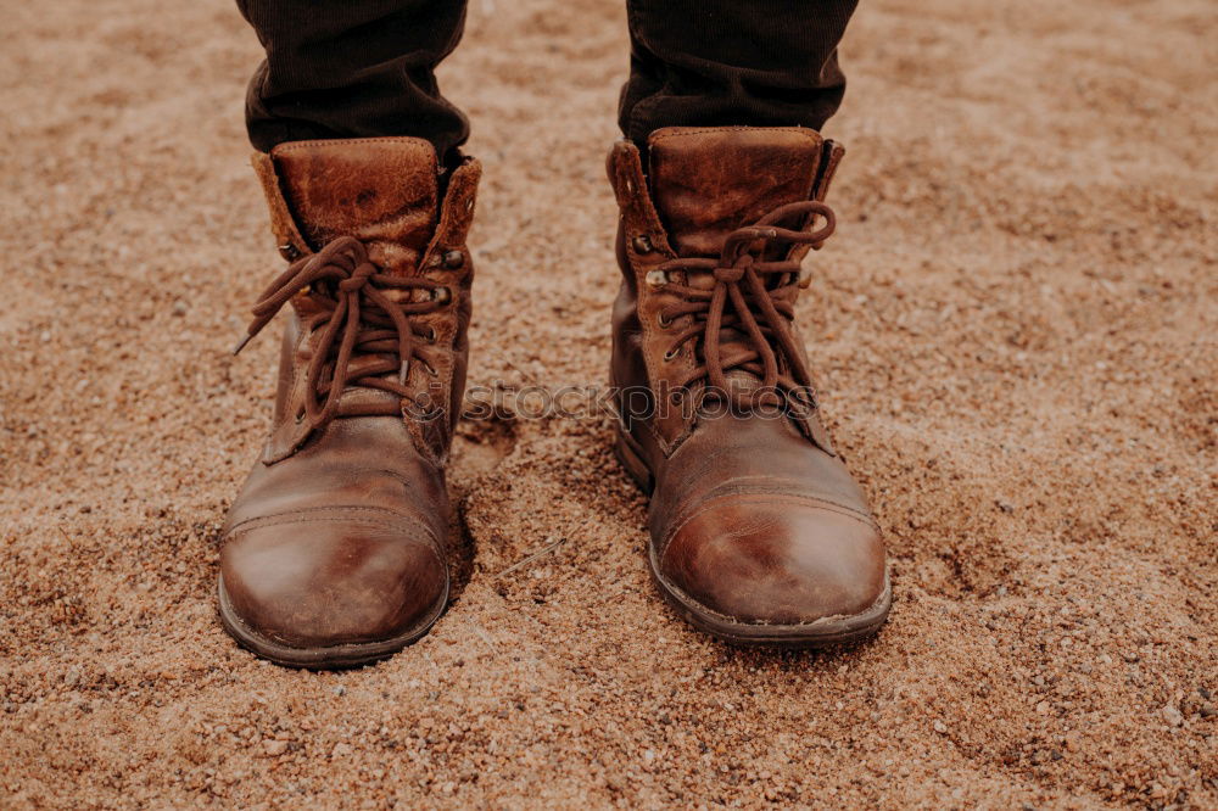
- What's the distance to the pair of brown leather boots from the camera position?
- 71.1cm
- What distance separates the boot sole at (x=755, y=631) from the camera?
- 62.2cm
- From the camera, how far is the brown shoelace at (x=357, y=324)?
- 67.9cm
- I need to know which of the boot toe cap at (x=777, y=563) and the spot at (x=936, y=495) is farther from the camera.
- the spot at (x=936, y=495)
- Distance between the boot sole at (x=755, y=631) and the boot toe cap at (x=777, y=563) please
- 3.3cm
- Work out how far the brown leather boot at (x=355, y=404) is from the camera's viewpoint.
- 68.5cm
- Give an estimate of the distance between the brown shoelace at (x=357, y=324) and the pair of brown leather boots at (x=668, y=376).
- 16.4cm
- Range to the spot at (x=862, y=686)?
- 63.6cm
